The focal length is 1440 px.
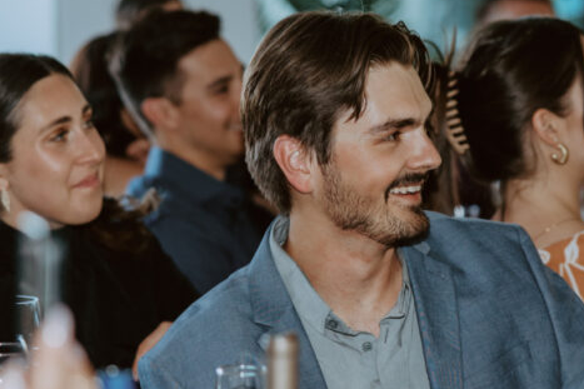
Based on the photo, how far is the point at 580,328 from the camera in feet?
7.41

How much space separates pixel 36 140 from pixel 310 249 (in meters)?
0.99

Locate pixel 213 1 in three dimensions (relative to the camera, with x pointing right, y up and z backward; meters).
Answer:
(-0.36, 0.89, -6.66)

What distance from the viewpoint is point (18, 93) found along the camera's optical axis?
312 cm

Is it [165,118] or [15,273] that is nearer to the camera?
[15,273]

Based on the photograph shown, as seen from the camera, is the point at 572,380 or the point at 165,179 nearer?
the point at 572,380

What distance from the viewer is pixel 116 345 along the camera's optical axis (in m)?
3.17

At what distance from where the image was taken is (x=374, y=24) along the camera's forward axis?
7.63 ft

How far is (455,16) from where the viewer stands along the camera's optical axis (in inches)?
353

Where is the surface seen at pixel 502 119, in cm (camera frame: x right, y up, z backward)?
(44, 16, -299)

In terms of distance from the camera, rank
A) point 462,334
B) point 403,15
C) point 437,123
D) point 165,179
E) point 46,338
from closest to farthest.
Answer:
point 46,338, point 462,334, point 437,123, point 165,179, point 403,15

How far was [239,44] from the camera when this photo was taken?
670 centimetres

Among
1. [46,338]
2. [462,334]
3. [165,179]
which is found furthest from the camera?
[165,179]

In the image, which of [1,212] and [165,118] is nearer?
[1,212]

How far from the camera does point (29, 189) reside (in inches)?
123

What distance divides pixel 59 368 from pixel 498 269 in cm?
144

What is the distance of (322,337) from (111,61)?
95.7 inches

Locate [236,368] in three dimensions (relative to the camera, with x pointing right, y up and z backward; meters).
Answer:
(-0.07, -0.21, -1.73)

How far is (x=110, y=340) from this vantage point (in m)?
3.16

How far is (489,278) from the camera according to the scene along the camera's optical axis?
2.27 meters

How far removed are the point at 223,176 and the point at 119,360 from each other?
4.86 feet

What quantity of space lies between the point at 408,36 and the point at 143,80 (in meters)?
2.07

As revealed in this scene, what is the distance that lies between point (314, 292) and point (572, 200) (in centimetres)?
95
